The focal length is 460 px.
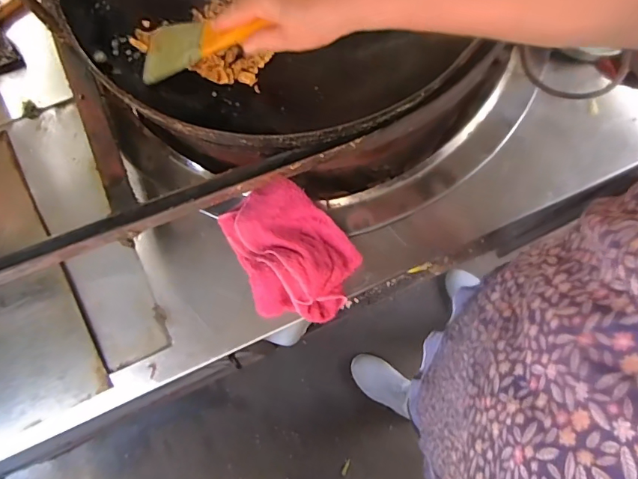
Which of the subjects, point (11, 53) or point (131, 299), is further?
point (11, 53)

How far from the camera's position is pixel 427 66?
506 millimetres

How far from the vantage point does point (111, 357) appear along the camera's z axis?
1.717ft

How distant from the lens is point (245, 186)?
1.571 ft

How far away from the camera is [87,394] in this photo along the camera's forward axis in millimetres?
510

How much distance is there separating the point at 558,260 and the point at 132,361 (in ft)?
1.470

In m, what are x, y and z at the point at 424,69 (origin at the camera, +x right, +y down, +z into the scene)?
(0.117, -0.186, 0.506)

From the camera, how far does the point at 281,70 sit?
0.524 metres

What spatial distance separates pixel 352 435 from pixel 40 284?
2.960 feet

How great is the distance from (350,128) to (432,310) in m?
0.828

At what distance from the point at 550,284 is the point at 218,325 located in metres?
0.362

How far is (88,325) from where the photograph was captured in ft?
1.742

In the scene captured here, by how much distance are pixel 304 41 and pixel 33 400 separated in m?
0.467

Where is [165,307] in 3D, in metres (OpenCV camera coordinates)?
(-0.180, 0.080, 0.538)

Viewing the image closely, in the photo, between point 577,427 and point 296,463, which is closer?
point 577,427

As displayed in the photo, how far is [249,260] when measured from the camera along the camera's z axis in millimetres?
522

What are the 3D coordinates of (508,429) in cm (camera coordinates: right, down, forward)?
(11.5, 11.6, 27.5)

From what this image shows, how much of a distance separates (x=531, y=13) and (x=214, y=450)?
119.1 cm

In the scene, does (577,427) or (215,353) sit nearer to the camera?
(577,427)

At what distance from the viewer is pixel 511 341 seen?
1.079ft

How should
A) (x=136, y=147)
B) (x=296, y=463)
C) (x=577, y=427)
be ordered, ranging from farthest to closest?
(x=296, y=463)
(x=136, y=147)
(x=577, y=427)

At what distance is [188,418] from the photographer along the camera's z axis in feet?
3.911

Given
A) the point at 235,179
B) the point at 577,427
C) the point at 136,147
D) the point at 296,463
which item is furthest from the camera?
the point at 296,463
